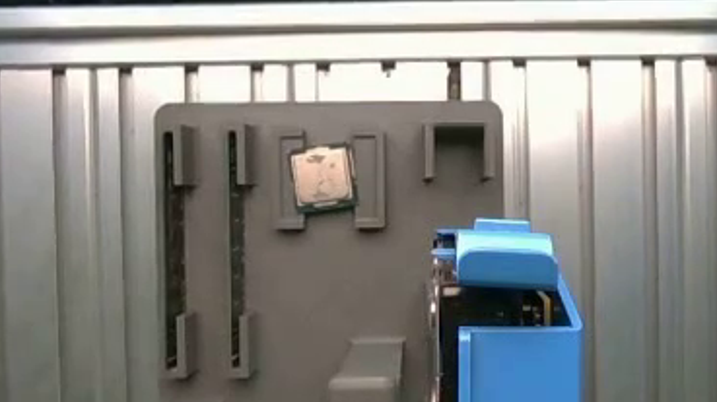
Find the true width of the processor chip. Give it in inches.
That'd be about 1.3 in.
